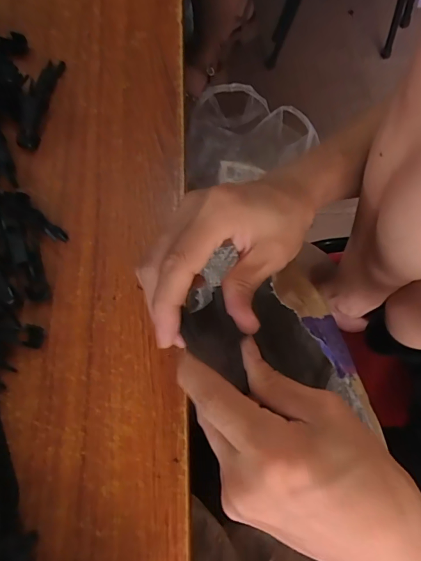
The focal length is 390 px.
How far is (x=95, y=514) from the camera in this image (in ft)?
0.747

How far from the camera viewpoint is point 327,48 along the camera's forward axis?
1.241 m

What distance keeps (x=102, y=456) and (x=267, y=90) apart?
1.247 m

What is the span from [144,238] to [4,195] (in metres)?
0.108

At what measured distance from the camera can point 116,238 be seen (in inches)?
11.21

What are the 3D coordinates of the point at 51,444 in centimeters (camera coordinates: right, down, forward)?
(-9.8, 10.2, 24.0)

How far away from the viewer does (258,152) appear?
841 mm

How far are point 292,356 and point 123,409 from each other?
0.228 m

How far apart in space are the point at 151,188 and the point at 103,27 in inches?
6.97

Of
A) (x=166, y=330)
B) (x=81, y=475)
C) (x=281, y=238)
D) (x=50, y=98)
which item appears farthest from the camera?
(x=50, y=98)

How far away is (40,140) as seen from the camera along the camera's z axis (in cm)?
31.0

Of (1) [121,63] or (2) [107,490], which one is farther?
(1) [121,63]

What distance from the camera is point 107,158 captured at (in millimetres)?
309

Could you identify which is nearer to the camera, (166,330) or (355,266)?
(166,330)

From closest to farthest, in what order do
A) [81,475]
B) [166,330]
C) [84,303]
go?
[166,330]
[81,475]
[84,303]

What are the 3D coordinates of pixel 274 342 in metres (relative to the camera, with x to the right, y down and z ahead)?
(0.070, 0.068, 0.425)

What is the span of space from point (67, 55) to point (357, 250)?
0.991ft

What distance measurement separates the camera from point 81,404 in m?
0.247

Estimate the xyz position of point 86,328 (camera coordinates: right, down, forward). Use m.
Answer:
(-0.084, 0.033, 0.264)

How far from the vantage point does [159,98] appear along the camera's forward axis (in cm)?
32.6

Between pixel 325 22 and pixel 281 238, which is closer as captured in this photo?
pixel 281 238

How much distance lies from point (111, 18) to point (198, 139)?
0.464 metres

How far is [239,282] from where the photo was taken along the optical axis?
0.203 meters
